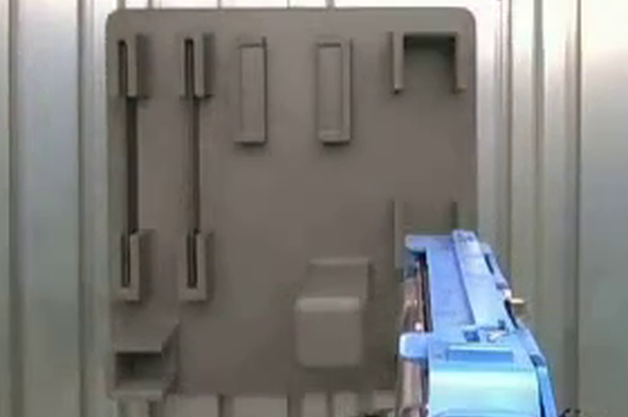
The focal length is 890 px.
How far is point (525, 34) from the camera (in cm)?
50.9
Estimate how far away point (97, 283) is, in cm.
50.6
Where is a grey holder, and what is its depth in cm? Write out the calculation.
Pixel: (285, 142)
Edges: (291, 10), (295, 394)
Apparent size = sqrt((295 - 291)**2 + (394 - 10)**2) = 384 px
Real size ~ 21.6 cm
Depth = focal length * real size / apparent size = 890 * 21.6 / 384 = 50.1 cm
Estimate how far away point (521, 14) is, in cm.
50.8
